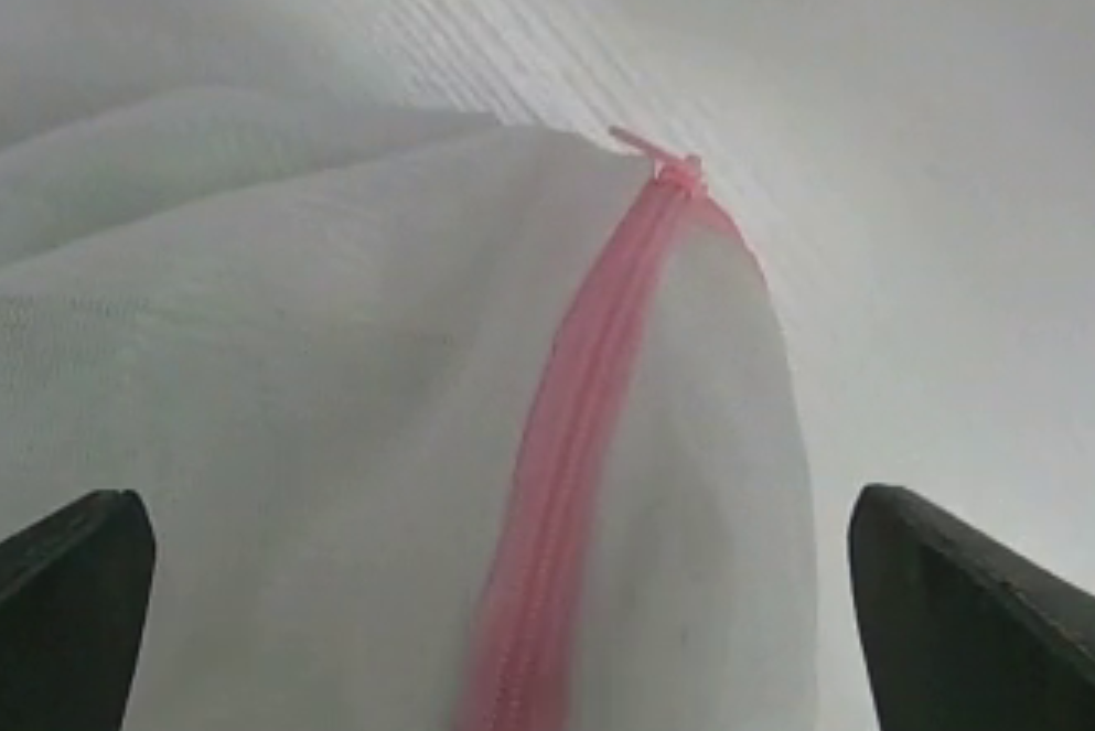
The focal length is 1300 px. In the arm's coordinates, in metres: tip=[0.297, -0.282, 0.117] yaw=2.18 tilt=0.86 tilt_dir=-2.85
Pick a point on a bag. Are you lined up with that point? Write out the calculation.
Bag: pixel (438, 388)
Spot straight below the gripper: (327, 434)
Error right in the picture: about 0.021 m
Error up in the picture: about 0.007 m
Picture right, in the arm's axes = (cos(yaw), sin(yaw)) = (cos(2.18), sin(2.18)) = (-0.572, 0.820)
Picture up, in the arm's axes = (-sin(yaw), cos(yaw)) = (-0.820, -0.572)
Move = error right * picture right + error up * picture up = 0.021 * (-0.572, 0.820) + 0.007 * (-0.820, -0.572) = (-0.018, 0.013) m
Goal = tip + move = (0.297, -0.282) + (-0.018, 0.013) = (0.279, -0.269) m
Distance to move = sqrt((-0.018)^2 + 0.013^2) = 0.022 m
Lined up (within 0.02 m)? 0.022 >= 0.02, so no
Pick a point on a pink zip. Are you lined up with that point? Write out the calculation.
Pink zip: pixel (511, 729)
Spot straight below the gripper: (327, 434)
Error right in the picture: about 0.034 m
Error up in the picture: about -0.059 m
Picture right, in the arm's axes = (cos(yaw), sin(yaw)) = (cos(2.18), sin(2.18)) = (-0.572, 0.820)
Picture up, in the arm's axes = (-sin(yaw), cos(yaw)) = (-0.820, -0.572)
Move = error right * picture right + error up * picture up = 0.034 * (-0.572, 0.820) + (-0.059) * (-0.820, -0.572) = (0.029, 0.062) m
Goal = tip + move = (0.297, -0.282) + (0.029, 0.062) = (0.326, -0.220) m
Distance to move = sqrt(0.029^2 + 0.062^2) = 0.068 m
Lined up (within 0.02 m)? 0.068 >= 0.02, so no
